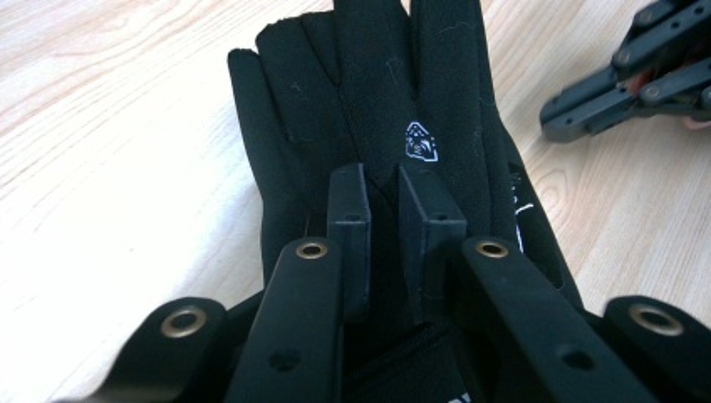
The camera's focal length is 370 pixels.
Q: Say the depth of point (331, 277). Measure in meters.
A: About 0.068 m.
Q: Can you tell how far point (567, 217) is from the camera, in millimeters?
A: Close to 205 mm.
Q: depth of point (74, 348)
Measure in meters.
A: 0.139 m from the camera.
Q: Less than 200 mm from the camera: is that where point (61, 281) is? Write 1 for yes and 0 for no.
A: 1
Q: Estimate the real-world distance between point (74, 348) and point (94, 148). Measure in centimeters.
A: It's about 8.7 cm.
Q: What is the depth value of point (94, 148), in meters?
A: Roughly 0.168 m.
